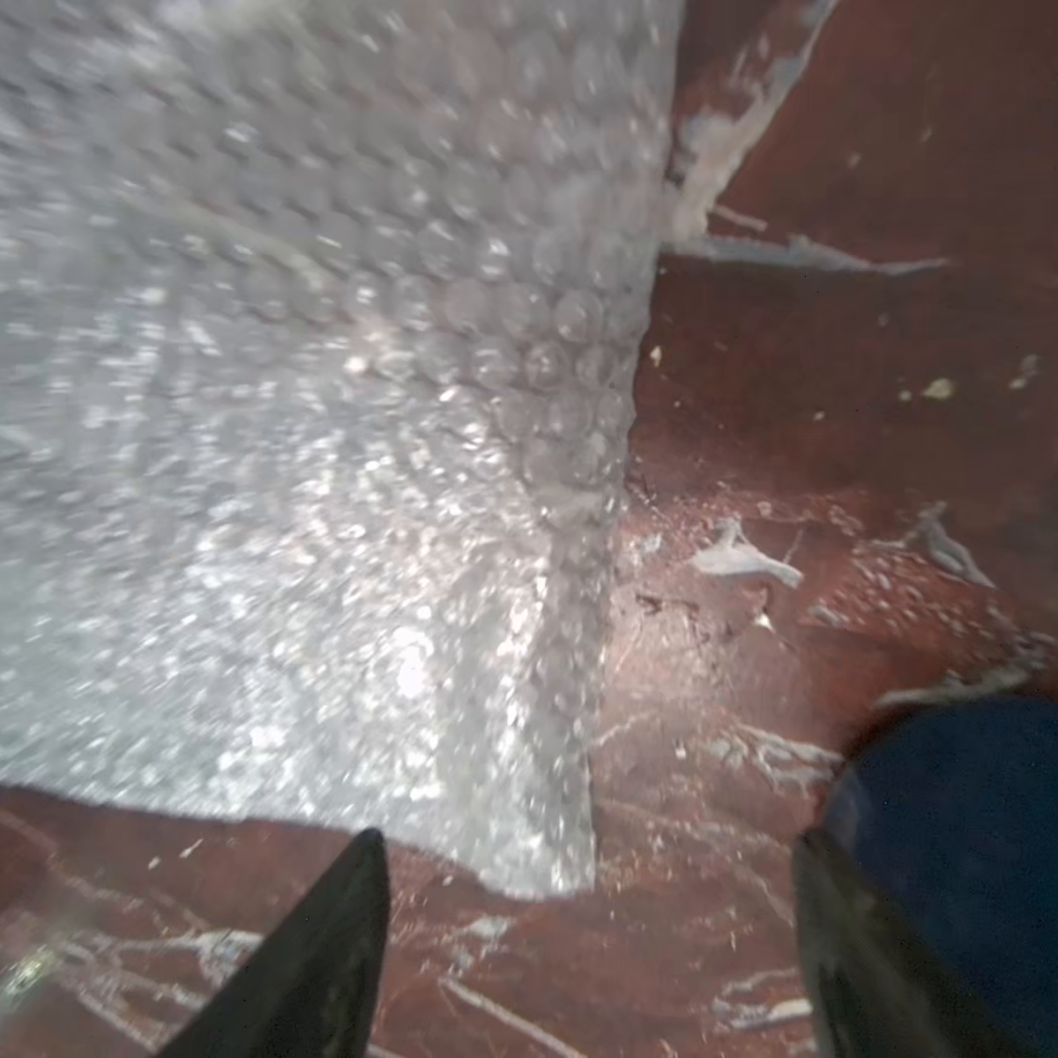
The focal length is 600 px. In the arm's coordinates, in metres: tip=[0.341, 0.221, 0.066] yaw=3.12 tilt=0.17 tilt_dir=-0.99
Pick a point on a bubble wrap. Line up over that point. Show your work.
Bubble wrap: at (204, 280)
Going straight down, the gripper lands at: (613, 657)
Error right in the picture: about -0.091 m
Error up in the picture: about 0.082 m
Picture right, in the arm's axes = (cos(yaw), sin(yaw)) = (cos(3.12), sin(3.12)) = (-1.000, 0.022)
Picture up, in the arm's axes = (-sin(yaw), cos(yaw)) = (-0.022, -1.000)
Move = error right * picture right + error up * picture up = -0.091 * (-1.000, 0.022) + 0.082 * (-0.022, -1.000) = (0.089, -0.084) m
Target = tip + move = (0.341, 0.221) + (0.089, -0.084) = (0.430, 0.137) m
Length of the move = sqrt(0.089^2 + (-0.084)^2) = 0.122 m
Lined up before moving (within 0.02 m)? 0.122 >= 0.02, so no
